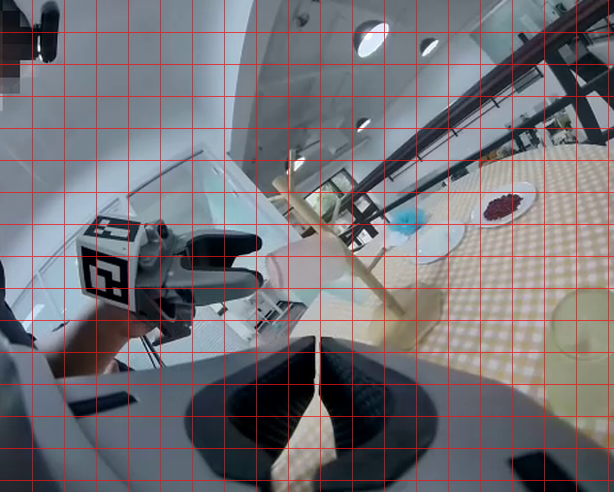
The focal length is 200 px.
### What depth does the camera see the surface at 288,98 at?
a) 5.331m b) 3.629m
b

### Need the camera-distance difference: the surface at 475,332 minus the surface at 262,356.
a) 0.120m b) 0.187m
a

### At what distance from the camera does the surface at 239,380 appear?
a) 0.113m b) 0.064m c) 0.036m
b

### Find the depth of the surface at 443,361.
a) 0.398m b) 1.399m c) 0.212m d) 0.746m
c

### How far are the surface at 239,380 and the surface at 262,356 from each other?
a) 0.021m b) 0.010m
a

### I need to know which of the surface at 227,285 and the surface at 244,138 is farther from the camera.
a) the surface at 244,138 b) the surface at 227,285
a

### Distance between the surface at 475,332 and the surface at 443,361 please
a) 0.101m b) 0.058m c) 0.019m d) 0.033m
b

